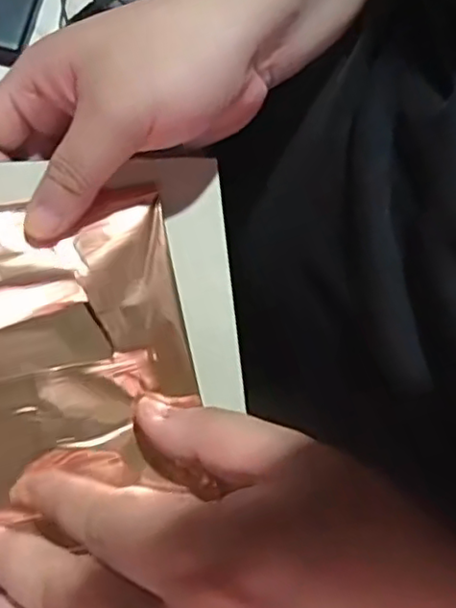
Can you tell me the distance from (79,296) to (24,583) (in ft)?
0.35

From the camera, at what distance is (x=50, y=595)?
22.0cm

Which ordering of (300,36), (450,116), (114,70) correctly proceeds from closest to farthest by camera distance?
(114,70), (450,116), (300,36)

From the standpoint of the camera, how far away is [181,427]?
0.838 ft

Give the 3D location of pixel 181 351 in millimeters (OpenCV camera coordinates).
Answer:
(-21, 19, 285)

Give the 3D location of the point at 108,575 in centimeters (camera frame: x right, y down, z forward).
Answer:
(-4.0, 8.6, 21.9)

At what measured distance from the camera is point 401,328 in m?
0.28

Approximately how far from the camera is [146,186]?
0.28 meters

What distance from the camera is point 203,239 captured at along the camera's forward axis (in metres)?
0.29

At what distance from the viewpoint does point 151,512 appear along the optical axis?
0.22 m

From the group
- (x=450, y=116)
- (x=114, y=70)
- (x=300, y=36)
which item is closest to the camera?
(x=114, y=70)

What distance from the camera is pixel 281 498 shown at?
8.77 inches

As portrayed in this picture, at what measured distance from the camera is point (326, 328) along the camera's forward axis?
0.31m

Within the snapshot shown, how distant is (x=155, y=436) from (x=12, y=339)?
0.07 metres

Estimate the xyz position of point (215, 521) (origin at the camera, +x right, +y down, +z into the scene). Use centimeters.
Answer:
(-0.5, 6.5, 21.0)

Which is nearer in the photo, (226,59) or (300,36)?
(226,59)

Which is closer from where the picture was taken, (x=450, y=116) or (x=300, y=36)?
(x=450, y=116)

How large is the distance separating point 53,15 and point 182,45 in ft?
1.84

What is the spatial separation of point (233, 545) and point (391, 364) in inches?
4.40

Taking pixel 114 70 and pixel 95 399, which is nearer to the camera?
pixel 114 70

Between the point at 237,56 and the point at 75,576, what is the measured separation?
0.20 m

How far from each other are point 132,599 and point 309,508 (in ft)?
0.20

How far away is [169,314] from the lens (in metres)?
0.28
